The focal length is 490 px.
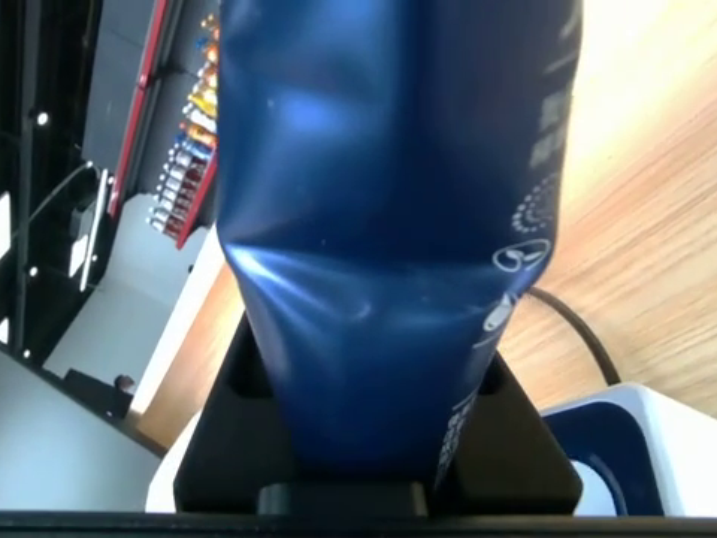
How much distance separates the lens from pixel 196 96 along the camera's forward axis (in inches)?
73.84

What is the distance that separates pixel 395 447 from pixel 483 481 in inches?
0.58

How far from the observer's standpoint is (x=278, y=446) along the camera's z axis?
7.3 centimetres

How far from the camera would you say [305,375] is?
0.060 metres

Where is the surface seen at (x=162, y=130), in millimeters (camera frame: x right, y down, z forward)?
(-837, -589, 2007)

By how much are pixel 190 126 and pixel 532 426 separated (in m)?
2.091

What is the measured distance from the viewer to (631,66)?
0.340 metres

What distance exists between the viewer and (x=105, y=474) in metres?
0.586

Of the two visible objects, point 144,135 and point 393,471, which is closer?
point 393,471

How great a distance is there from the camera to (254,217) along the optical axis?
0.055 metres

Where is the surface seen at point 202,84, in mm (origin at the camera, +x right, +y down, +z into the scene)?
(-611, -722, 1858)

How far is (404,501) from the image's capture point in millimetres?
65

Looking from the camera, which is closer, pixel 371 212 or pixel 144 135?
pixel 371 212

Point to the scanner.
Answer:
(689,447)

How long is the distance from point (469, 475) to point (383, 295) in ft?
0.108

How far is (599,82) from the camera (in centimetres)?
35.1

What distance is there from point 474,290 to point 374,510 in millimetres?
32

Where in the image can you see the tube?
(390, 224)

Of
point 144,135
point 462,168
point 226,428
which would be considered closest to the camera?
point 462,168
